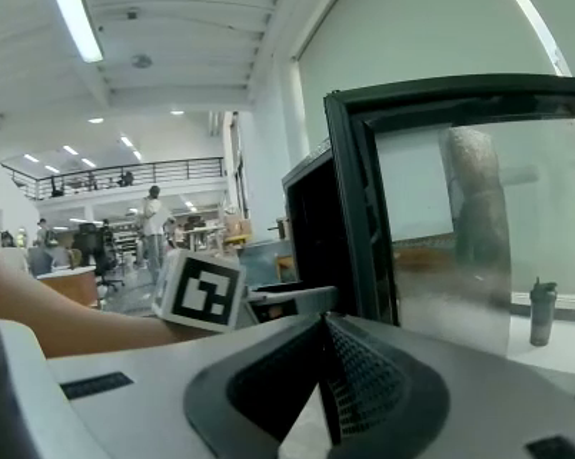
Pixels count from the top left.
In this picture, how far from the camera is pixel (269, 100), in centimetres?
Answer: I'd estimate 215.2 cm.
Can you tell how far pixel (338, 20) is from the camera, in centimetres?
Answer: Somewhere near 116.4 cm.
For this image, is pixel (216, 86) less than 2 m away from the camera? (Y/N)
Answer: N.
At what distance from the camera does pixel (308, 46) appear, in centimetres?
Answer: Looks like 161.9 cm.
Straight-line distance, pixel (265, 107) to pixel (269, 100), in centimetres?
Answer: Best guess: 18.3 cm.
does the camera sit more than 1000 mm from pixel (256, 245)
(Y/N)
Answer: Y.
